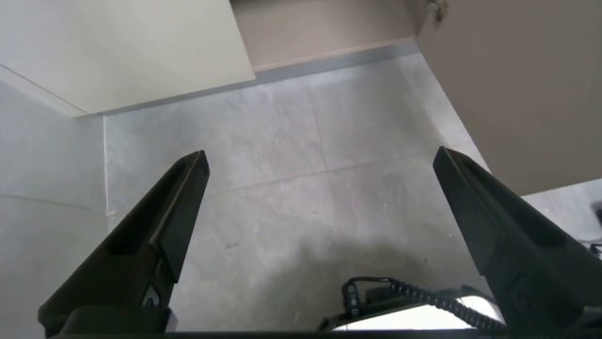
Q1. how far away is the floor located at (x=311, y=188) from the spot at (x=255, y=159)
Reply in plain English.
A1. Measured in 3D, the distance from the spot at (x=255, y=159) to the floor located at (x=311, y=188) is 16.0 cm.

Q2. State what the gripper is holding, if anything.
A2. nothing

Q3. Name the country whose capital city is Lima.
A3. Peru

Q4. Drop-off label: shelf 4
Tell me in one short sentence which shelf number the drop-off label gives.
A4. The drop-off label gives shelf 4.

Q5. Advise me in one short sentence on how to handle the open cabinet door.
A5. Swing it gently by its edge so it doesn't strain the hinge or bump the gripper.

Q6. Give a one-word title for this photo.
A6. Cupboard

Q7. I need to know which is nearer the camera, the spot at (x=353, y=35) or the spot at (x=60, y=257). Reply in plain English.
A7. Checking the spot at (x=353, y=35) against the spot at (x=60, y=257), the one with less depth is the spot at (x=60, y=257).

